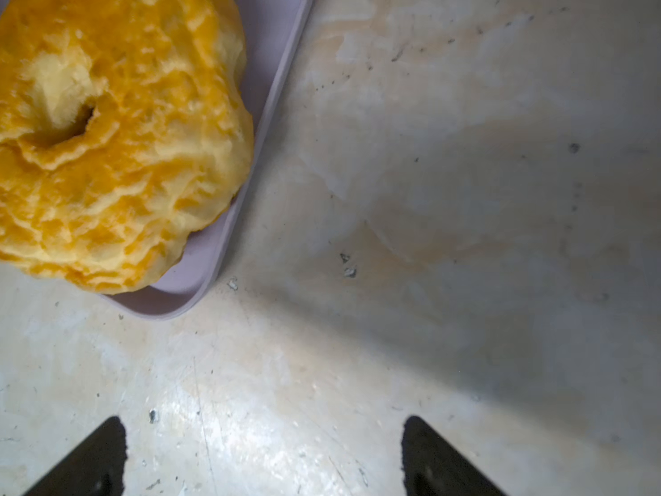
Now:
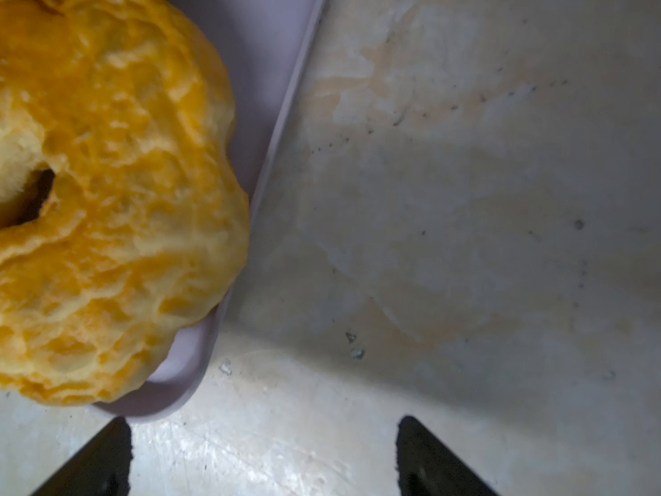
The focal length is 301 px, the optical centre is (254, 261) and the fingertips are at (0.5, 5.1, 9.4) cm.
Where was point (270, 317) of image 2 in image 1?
[273, 239]
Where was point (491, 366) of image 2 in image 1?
[478, 286]
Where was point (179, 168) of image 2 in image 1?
[193, 85]
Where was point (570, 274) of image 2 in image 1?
[563, 197]
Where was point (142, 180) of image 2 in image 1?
[163, 95]
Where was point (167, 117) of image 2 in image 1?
[185, 43]
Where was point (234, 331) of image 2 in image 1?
[241, 252]
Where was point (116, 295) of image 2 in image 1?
[140, 192]
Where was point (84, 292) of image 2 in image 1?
[116, 189]
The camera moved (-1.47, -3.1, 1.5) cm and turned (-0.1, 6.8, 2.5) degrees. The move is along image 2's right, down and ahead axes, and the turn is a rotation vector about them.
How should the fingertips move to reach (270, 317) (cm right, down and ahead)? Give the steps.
In image 1: (273, 239)
Lens distortion: small
Without the rotation = (273, 239) rotated by (0.1, -6.8, -2.5) degrees = (236, 238)
Disparity in y = 238 − 317 = -79 px
Pixels from centre = 238 − 261 = -23 px
Depth = (focal length × move down − pixels from centre × move ahead) / disparity = (301 × (-3.1) − (-23) × 1.5) / (-79) = (-933.1 − (-34.5)) / (-79) = -898.6 / (-79) = 11.4 cm
Right of the camera = (x − centre x) × depth / focal length = (270 − 254) × 11.4 / 301 = 0.6 cm
Down from the camera = (y − centre y) × depth / focal length = (317 − 261) × 11.4 / 301 = 2.1 cm
Offset = (right, down, depth) − fingertips = (0.6, 2.1, 11.4) − (0.5, 5.1, 9.4) = (0.1, -3.0, 2.0) cm
Between the fingers? no
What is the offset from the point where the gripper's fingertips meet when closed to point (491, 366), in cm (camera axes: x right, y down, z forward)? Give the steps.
In image 1: (478, 286)
Lens distortion: small
Without the rotation = (478, 286) rotated by (0.1, -6.8, -2.5) degrees = (428, 275)
Disparity in y = 275 − 366 = -91 px
Pixels from centre = 275 − 261 = 14 px
Depth = (focal length × move down − pixels from centre × move ahead) / disparity = (301 × (-3.1) − 14 × 1.5) / (-91) = (-933.1 − 21) / (-91) = -954.1 / (-91) = 10.5 cm
Right of the camera ≈ 8.2 cm
Down from the camera ≈ 3.4 cm
Offset = (right, down, depth) − fingertips = (8.2, 3.4, 10.5) − (0.5, 5.1, 9.4) = (7.7, -1.7, 1.1) cm
Between the fingers? no
